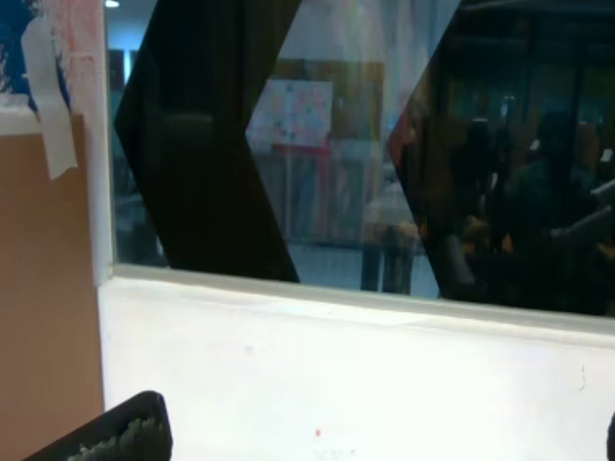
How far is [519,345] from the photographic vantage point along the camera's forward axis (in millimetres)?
663

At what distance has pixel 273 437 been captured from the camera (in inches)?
31.75

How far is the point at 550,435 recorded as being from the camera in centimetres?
67.3

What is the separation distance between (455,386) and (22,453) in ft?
1.849

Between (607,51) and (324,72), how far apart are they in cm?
35.2

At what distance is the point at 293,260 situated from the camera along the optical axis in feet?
2.537

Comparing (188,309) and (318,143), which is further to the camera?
(188,309)

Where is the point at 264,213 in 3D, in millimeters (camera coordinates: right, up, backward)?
(-58, 24, -775)

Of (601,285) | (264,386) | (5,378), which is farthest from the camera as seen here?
(264,386)

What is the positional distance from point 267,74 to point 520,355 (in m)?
0.506

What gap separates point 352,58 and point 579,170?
32.3 centimetres

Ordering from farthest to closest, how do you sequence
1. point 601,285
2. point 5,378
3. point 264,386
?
point 264,386
point 5,378
point 601,285

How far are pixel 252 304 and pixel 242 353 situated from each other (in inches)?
3.08

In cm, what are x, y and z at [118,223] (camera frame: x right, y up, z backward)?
(-28.2, 1.1, -85.8)

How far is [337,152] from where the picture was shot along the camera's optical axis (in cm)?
72.1

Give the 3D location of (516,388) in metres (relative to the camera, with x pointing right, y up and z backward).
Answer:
(0.278, -0.211, -0.675)

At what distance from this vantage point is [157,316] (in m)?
0.825

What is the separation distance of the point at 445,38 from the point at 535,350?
0.417 meters

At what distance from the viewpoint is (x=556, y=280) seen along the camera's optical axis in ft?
2.139

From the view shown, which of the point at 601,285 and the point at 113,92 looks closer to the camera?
the point at 601,285

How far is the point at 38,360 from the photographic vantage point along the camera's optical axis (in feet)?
2.433

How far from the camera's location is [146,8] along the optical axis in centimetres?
77.6

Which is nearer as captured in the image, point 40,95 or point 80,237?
point 40,95
